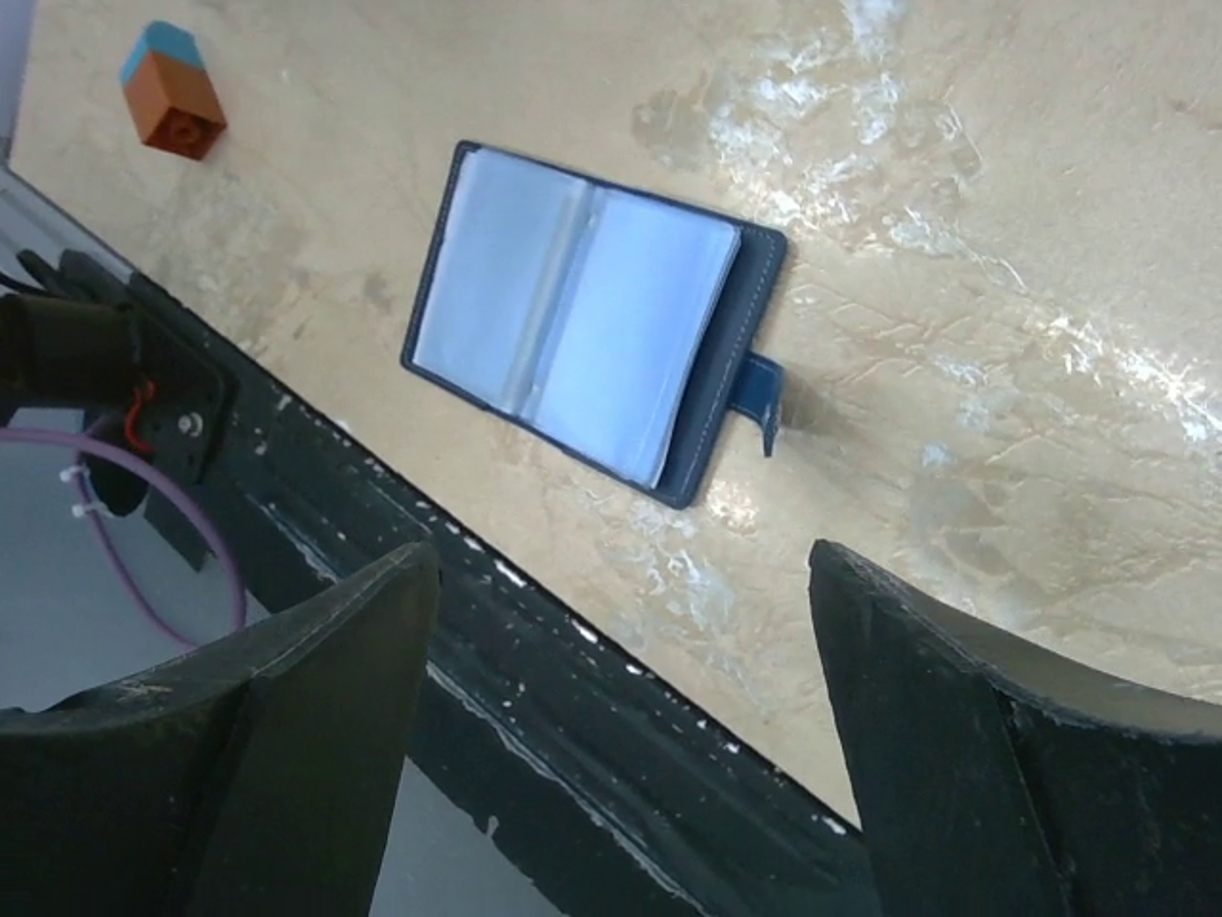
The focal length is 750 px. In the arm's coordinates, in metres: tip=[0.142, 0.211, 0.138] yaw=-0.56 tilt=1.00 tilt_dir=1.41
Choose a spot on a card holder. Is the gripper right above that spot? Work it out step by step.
Card holder: pixel (592, 306)
Spot straight below the gripper: (812, 525)
Gap right in the picture ≈ -0.078 m
Gap up in the picture ≈ 0.081 m
Picture right, in the arm's axes = (cos(yaw), sin(yaw)) = (cos(-0.56), sin(-0.56)) = (0.847, -0.531)
Picture up, in the arm's axes = (-sin(yaw), cos(yaw)) = (0.531, 0.847)
Move = gap right × picture right + gap up × picture up = -0.078 × (0.847, -0.531) + 0.081 × (0.531, 0.847) = (-0.023, 0.110) m
Target = tip + move = (0.142, 0.211) + (-0.023, 0.110) = (0.119, 0.321) m
Length of the move = √((-0.023)² + 0.110²) = 0.112 m
Lined up (within 0.02 m)? 0.112 ≥ 0.02, so no
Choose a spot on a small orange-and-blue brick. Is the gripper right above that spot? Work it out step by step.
Small orange-and-blue brick: pixel (167, 86)
Spot straight below the gripper: (812, 525)
Gap right in the picture ≈ -0.324 m
Gap up in the picture ≈ 0.221 m
Picture right, in the arm's axes = (cos(yaw), sin(yaw)) = (cos(-0.56), sin(-0.56)) = (0.847, -0.531)
Picture up, in the arm's axes = (-sin(yaw), cos(yaw)) = (0.531, 0.847)
Move = gap right × picture right + gap up × picture up = -0.324 × (0.847, -0.531) + 0.221 × (0.531, 0.847) = (-0.157, 0.359) m
Target = tip + move = (0.142, 0.211) + (-0.157, 0.359) = (-0.015, 0.570) m
Length of the move = √((-0.157)² + 0.359²) = 0.392 m
Lined up (within 0.02 m)? 0.392 ≥ 0.02, so no
